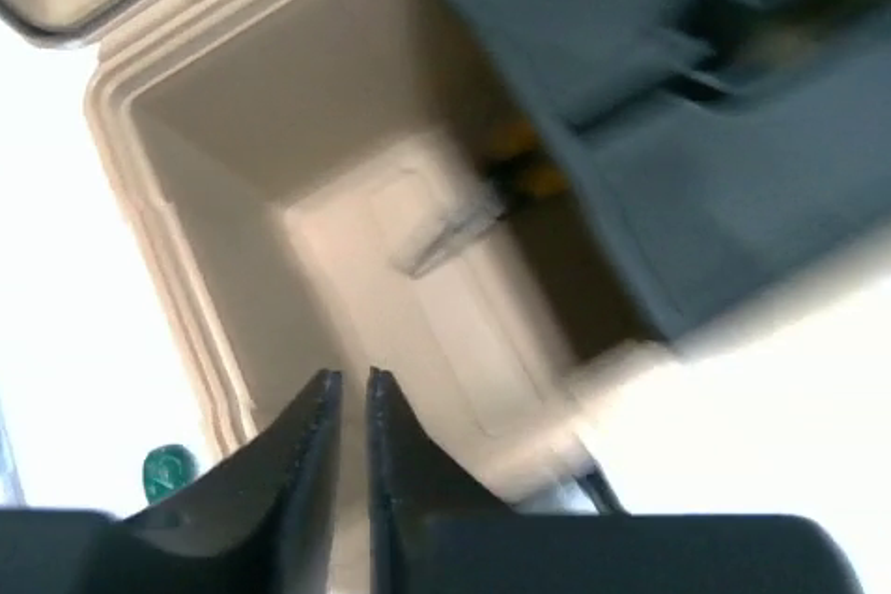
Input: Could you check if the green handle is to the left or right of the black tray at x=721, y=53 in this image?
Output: Left.
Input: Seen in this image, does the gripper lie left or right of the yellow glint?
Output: Left.
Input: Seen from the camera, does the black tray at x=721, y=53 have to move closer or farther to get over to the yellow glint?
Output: Farther.
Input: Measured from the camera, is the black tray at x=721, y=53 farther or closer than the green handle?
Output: Closer.
